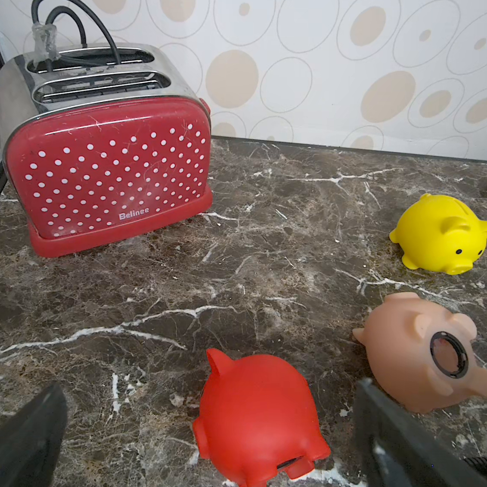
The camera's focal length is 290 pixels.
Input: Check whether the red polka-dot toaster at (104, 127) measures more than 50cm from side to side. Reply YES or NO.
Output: NO.
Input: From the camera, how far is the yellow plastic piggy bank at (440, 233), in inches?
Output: About 16.6in.
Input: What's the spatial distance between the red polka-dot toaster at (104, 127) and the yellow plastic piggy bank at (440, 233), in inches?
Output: About 18.7in.
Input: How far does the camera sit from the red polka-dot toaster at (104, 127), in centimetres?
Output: About 30.7cm.
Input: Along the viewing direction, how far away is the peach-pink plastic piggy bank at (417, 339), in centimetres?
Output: About 30.3cm.
